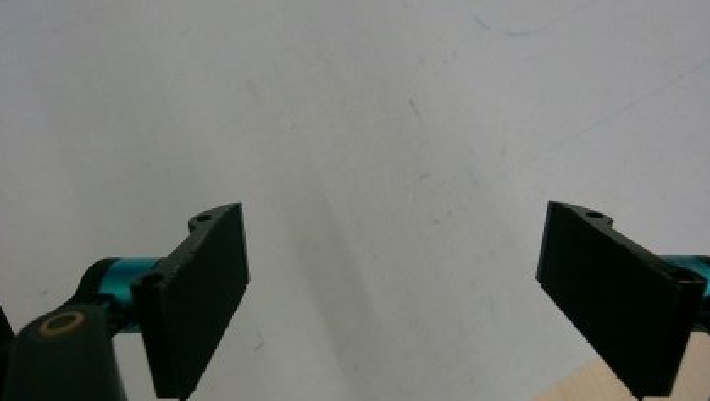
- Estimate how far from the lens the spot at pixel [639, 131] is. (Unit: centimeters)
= 24.2
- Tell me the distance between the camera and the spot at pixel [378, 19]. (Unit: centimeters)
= 22.1
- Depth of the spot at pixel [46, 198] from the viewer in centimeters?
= 18.6
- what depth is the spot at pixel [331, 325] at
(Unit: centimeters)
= 20.2
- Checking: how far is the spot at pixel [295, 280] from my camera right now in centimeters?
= 20.1
